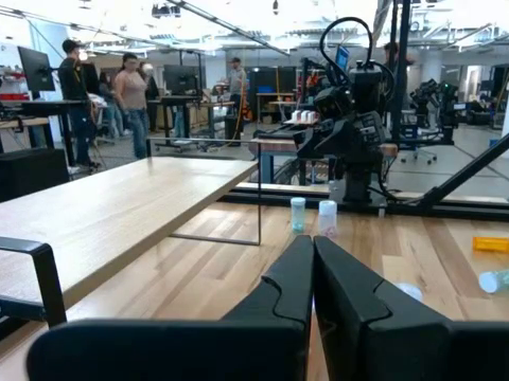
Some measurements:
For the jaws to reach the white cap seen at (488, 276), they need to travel 10.1 inches right, 8.0 inches down and 11.6 inches forward.
